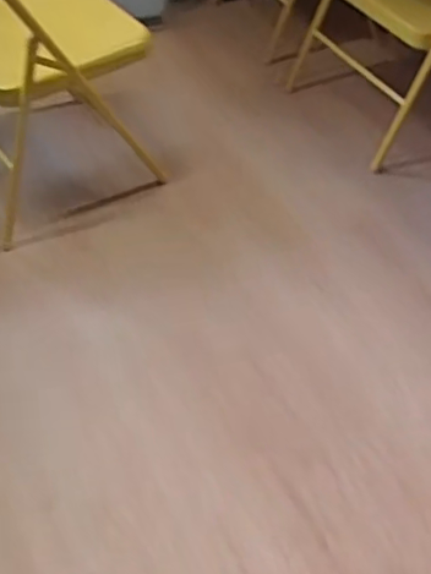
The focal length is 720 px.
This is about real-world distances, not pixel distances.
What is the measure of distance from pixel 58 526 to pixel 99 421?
9.96 inches

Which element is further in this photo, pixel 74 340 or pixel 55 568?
pixel 74 340

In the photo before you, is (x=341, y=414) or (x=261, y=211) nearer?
(x=341, y=414)

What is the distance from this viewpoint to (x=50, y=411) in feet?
4.736

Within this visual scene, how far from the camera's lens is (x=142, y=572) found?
119.0 centimetres

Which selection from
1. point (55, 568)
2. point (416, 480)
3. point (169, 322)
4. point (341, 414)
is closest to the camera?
point (55, 568)

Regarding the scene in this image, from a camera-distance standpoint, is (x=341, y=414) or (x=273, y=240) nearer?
(x=341, y=414)

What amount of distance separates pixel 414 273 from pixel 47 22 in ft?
3.827

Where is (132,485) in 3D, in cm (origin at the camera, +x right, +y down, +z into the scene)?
(-15.2, 36.3, 133.9)

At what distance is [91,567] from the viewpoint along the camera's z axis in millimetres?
1187

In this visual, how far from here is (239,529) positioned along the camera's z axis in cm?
127.0

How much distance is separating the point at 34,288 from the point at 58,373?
0.765 feet

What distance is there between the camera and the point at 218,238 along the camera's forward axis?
1852mm

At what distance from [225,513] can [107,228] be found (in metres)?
0.784

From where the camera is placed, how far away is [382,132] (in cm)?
204.9

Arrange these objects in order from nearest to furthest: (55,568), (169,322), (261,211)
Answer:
(55,568), (169,322), (261,211)

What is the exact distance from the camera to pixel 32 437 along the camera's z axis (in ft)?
4.531

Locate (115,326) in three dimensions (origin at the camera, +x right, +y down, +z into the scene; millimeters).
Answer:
(-232, 90, 1669)

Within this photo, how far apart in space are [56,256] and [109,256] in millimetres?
132

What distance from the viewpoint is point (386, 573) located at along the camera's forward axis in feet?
3.964

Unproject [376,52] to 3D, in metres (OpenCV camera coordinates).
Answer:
(0.573, -0.836, 2.506)

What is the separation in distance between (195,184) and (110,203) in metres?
0.233

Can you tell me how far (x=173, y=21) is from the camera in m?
2.436
